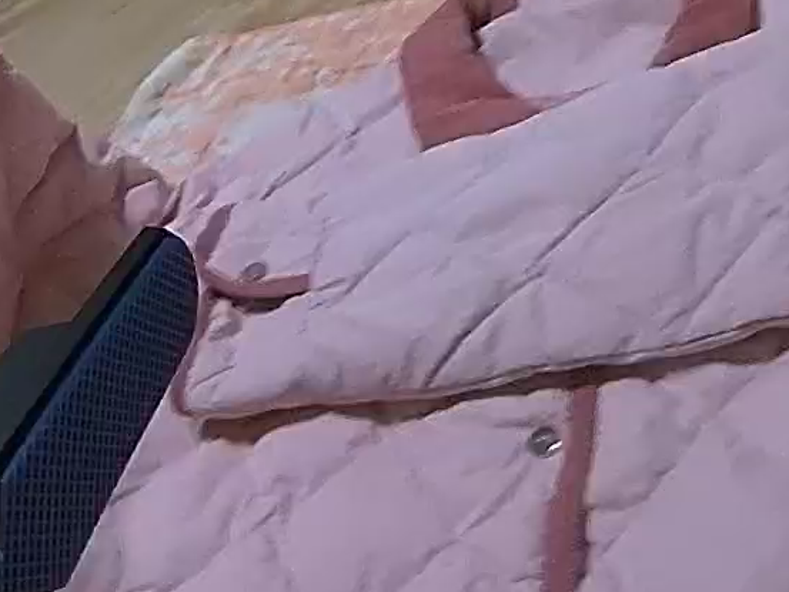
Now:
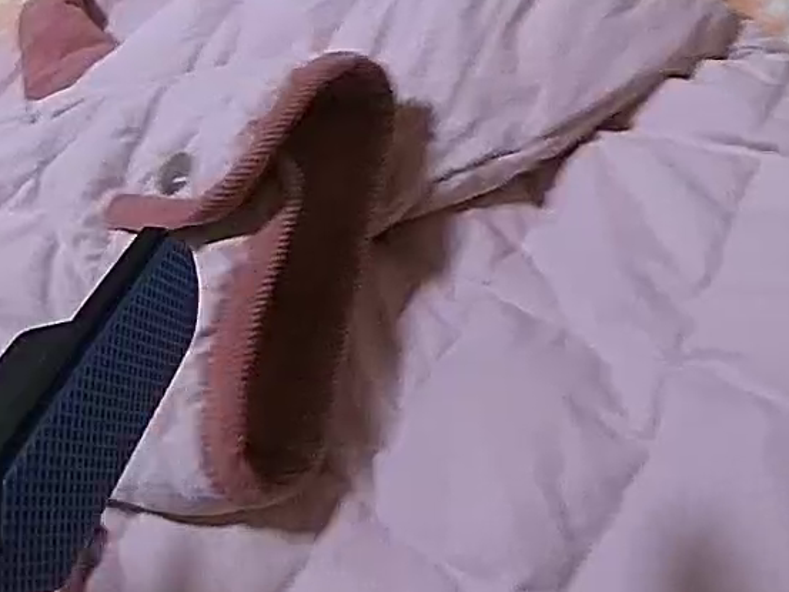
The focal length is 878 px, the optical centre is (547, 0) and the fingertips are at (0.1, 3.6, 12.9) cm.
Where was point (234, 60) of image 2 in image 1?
[717, 147]
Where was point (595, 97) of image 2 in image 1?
out of view
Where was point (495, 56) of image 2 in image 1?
out of view
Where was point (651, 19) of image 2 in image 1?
out of view
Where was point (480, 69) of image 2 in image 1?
out of view
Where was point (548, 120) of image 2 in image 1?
out of view
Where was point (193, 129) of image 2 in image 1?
[709, 204]
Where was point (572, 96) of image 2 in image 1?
out of view
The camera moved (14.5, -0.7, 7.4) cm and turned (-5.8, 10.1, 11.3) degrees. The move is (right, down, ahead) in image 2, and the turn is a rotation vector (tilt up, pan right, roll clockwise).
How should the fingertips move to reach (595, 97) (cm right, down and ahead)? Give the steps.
In image 1: out of view, so can't triangulate
Depth ≈ 26.5 cm
Right of the camera = (x - centre x) * depth / focal length = (595 - 547) * 26.5 / 878 = 1.4 cm
Down from the camera = (y - centre y) * depth / focal length = (97 - 0) * 26.5 / 878 = 2.9 cm
From the fingertips = (right, down, depth) - fingertips = (1.4, 2.9, 26.5) - (0.1, 3.6, 12.9) = (1.3, -0.7, 13.6) cm
Would the fingertips close on that exact spot? no
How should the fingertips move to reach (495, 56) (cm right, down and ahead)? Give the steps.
In image 1: out of view, so can't triangulate
Depth ≈ 28.1 cm
Right of the camera = (x - centre x) * depth / focal length = (495 - 547) * 28.1 / 878 = -1.7 cm
Down from the camera = (y - centre y) * depth / focal length = (56 - 0) * 28.1 / 878 = 1.8 cm
From the fingertips = (right, down, depth) - fingertips = (-1.7, 1.8, 28.1) - (0.1, 3.6, 12.9) = (-1.8, -1.8, 15.2) cm
Would the fingertips close on that exact spot? no
